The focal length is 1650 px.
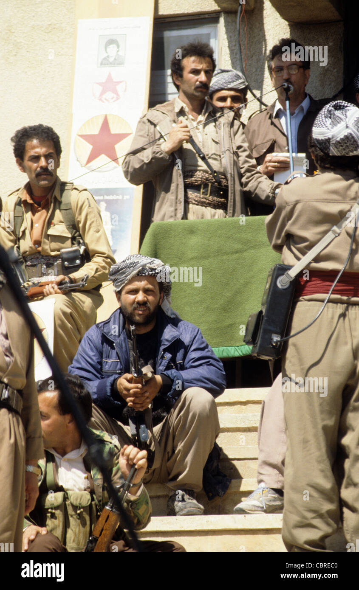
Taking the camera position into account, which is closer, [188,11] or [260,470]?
[260,470]

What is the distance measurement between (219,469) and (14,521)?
10.0 feet

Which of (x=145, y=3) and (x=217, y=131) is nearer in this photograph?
(x=217, y=131)

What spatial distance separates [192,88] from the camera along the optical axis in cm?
1194

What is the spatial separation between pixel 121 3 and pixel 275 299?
9.18 metres

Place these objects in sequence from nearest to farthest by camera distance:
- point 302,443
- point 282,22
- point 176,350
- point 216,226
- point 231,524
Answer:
point 302,443 < point 231,524 < point 176,350 < point 216,226 < point 282,22

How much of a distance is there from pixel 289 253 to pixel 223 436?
8.62ft

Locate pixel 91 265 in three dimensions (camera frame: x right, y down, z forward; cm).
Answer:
(-57, -19, 1069)

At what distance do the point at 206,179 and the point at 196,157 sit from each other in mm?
188

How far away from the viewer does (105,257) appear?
428 inches

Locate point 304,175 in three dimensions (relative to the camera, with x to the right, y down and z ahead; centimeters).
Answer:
(58, -55, 762)

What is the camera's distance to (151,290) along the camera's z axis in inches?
365

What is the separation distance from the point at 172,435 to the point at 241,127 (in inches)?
171

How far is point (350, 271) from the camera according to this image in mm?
6441

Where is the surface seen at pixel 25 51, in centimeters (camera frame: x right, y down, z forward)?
(-152, -240, 1630)

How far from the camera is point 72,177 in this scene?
14.4 meters

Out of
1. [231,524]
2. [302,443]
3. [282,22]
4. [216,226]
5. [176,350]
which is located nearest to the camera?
[302,443]

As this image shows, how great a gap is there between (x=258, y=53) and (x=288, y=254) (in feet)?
28.5

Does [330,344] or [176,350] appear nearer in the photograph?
[330,344]

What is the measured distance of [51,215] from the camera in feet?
36.2

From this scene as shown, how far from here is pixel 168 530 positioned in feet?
24.2

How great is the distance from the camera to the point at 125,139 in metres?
14.4

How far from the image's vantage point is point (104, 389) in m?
8.33
